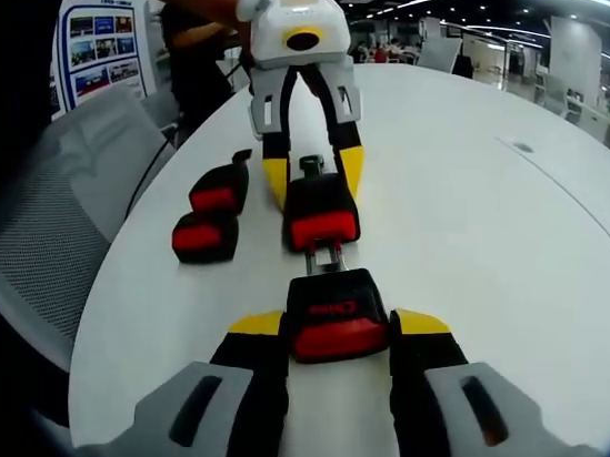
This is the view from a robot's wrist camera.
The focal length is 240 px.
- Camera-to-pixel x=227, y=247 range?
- around 16.7 centimetres
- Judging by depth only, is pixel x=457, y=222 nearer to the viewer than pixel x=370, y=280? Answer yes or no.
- no
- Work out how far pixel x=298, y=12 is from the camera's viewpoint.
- around 11.7 centimetres
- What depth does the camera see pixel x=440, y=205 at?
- around 17.9 centimetres
